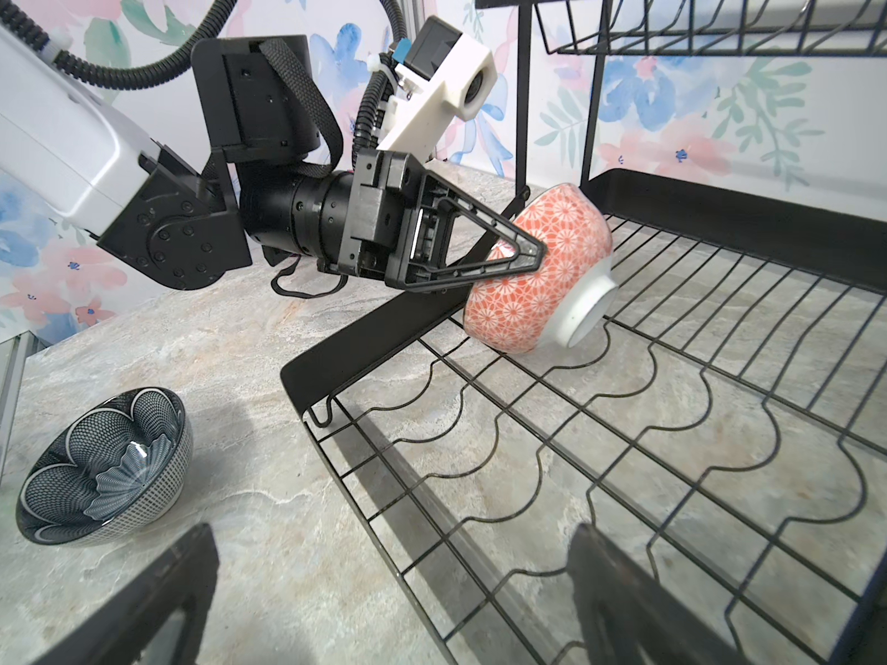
Fingertip proximity: the pink-red bowl seen at column 551, row 292 or the dish rack seen at column 751, row 218? Reply in plain English. -> That's the pink-red bowl.
